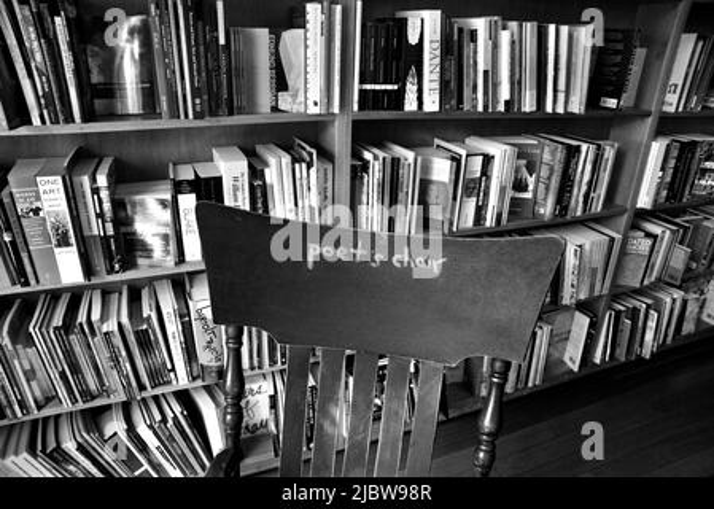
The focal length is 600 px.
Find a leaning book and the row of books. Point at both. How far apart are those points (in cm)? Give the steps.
Leaning book: pixel (147, 223), depth ≈ 115.1 cm
Row of books: pixel (492, 66), depth ≈ 125.2 cm
Offset in the image plane ≈ 76.3 cm
Depth offset = 125.2 - 115.1 = 10.1 cm
Straight-line distance = √(offset in the image plane² + depth offset²) = √(76.3² + 10.1²) = 77.0 cm
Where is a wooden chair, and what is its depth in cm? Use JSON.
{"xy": [369, 328], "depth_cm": 86.4}
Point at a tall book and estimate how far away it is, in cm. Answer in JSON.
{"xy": [62, 218], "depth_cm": 107.1}
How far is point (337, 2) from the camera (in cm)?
110.7
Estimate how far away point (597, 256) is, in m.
1.569
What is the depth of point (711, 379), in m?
1.820
